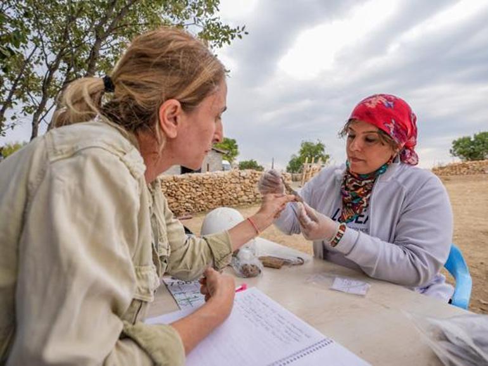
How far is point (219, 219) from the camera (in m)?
2.13
